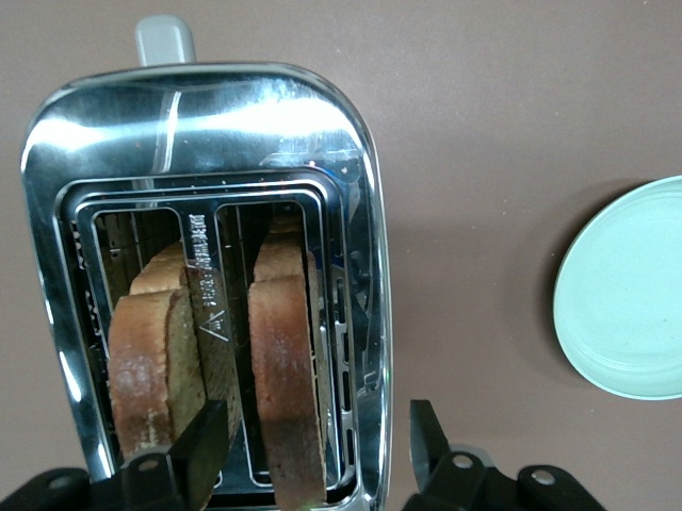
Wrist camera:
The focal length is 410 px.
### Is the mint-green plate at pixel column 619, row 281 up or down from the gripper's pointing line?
It's up in the gripper's frame.

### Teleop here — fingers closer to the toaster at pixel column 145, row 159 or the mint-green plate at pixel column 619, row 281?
The closer one is the toaster.

